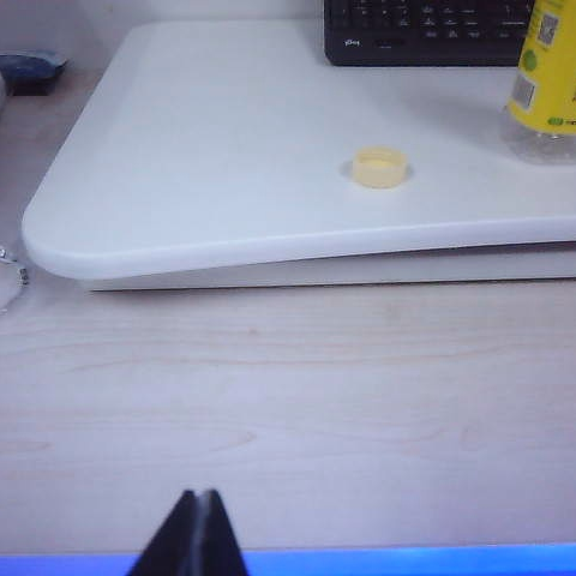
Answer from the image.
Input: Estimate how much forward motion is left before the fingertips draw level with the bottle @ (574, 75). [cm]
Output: 28cm.
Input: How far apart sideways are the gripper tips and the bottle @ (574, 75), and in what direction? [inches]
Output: Right by 8in.
